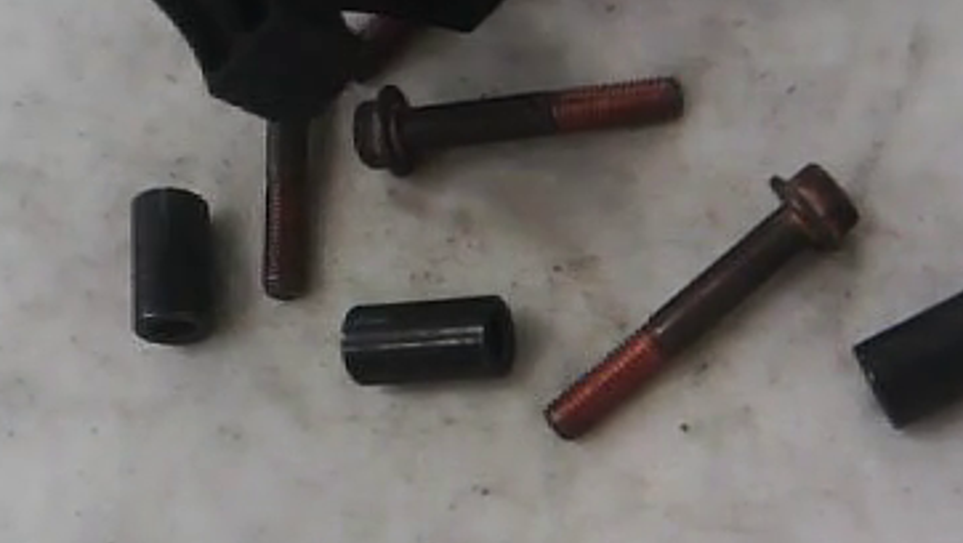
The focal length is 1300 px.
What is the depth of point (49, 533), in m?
0.32
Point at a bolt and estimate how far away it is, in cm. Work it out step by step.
Location: (703, 302)
Endpoints: (586, 432), (837, 181)
Span in the image = √((837 − 586)² + (432 − 181)²) = 355 px
Physical span ≈ 7.1 cm
Distance = focal length × physical span ÷ span in the image = 1300 × 7.1 ÷ 355 = 26.0 cm
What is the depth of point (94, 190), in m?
0.34
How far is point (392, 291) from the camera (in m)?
0.30
